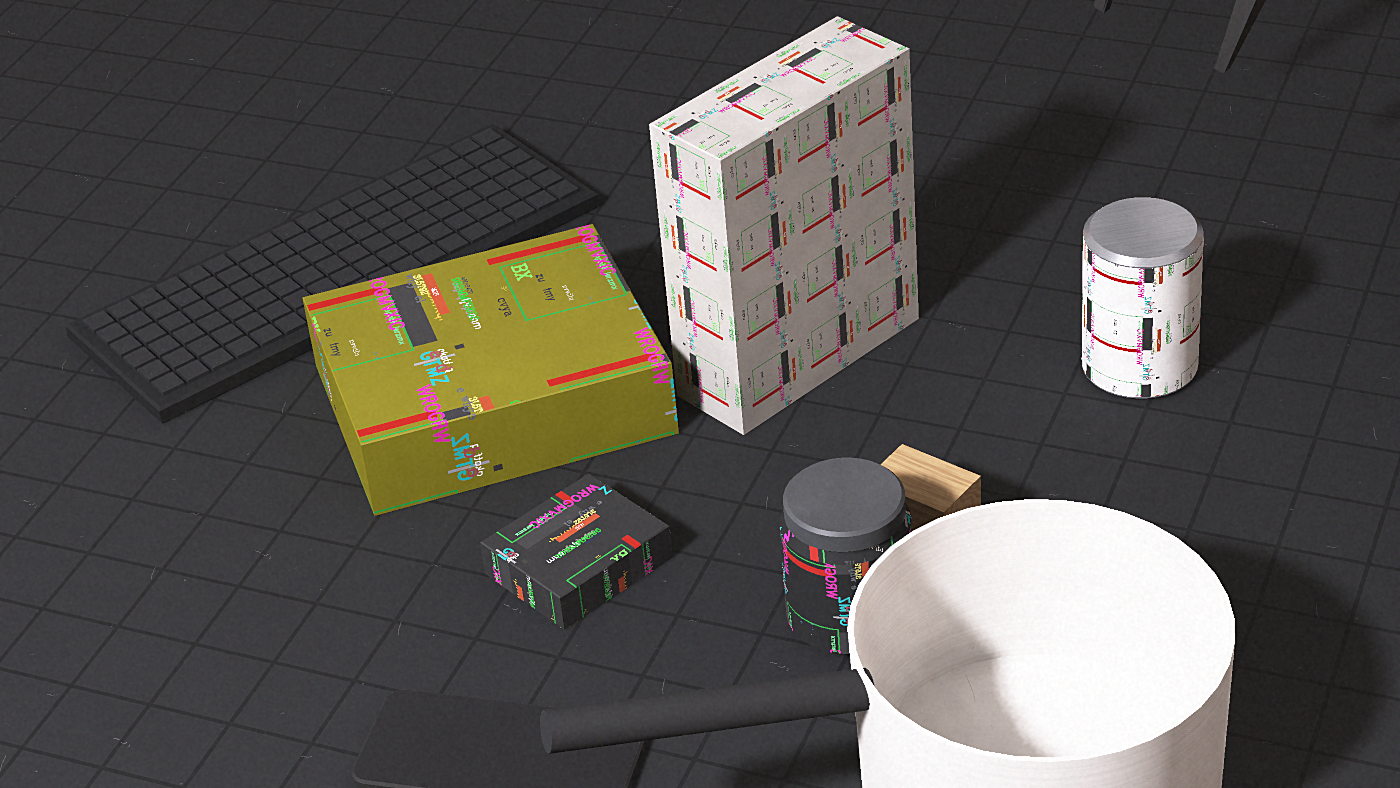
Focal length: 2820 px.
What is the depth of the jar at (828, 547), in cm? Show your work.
Actual size ≈ 10.6 cm
Opposite edges: (790, 624), (872, 462)
Size in the image = sqrt((872 - 790)^2 + (624 - 462)^2) = 182 px
Depth = focal length * actual size / size in the image = 2820 * 10.6 / 182 = 164.2 cm
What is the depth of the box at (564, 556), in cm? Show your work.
Actual size ≈ 9.3 cm
Opposite edges: (512, 592), (640, 507)
Size in the image = sqrt((640 - 512)^2 + (592 - 507)^2) = 154 px
Depth = focal length * actual size / size in the image = 2820 * 9.3 / 154 = 170.3 cm
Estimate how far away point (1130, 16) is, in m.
2.159
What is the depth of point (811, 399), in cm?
181.5
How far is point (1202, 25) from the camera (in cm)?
214.1
